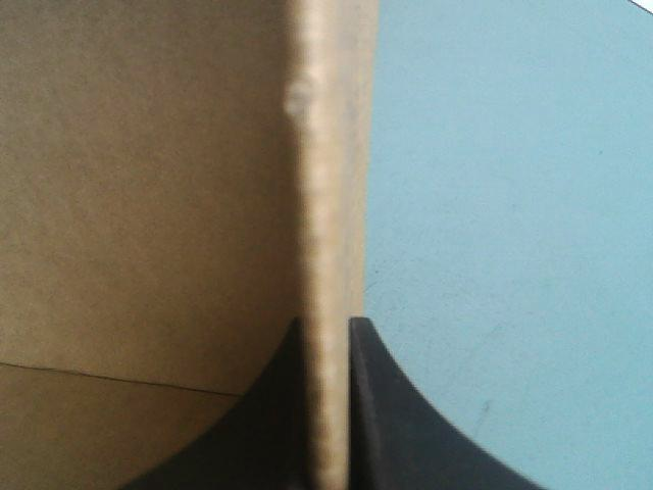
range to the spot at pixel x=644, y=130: 41.2 centimetres
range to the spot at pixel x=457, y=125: 38.8 centimetres
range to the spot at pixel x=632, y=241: 39.3 centimetres
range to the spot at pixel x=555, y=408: 36.2 centimetres
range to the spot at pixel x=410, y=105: 38.6 centimetres
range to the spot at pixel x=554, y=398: 36.3 centimetres
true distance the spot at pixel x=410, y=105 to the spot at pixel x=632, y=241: 20.1 centimetres
